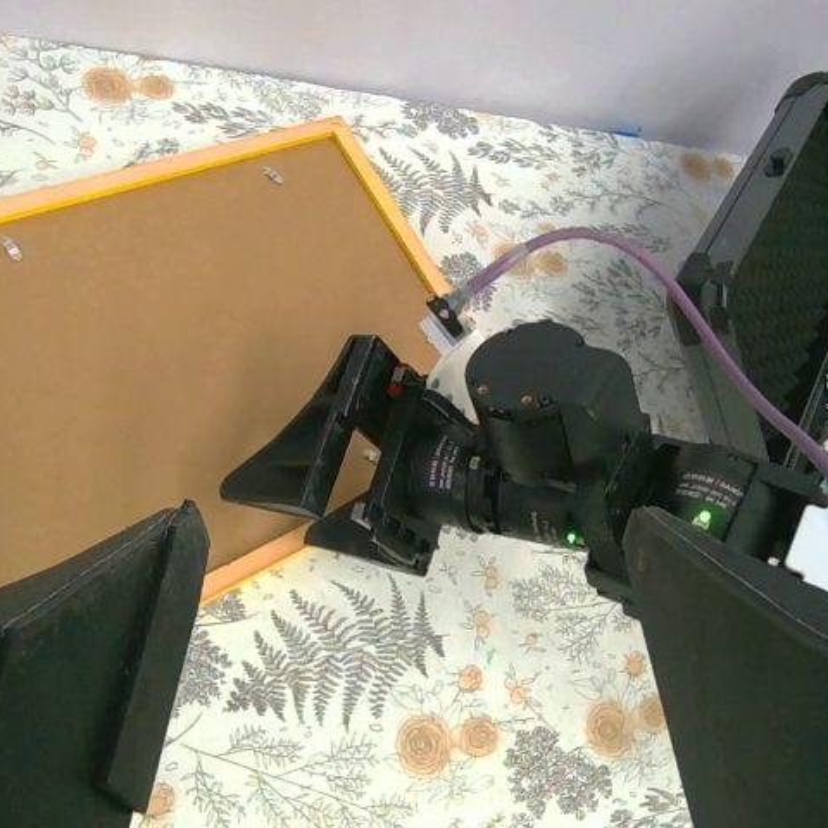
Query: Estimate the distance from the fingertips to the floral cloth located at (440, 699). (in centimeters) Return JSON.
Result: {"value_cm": 41.7}
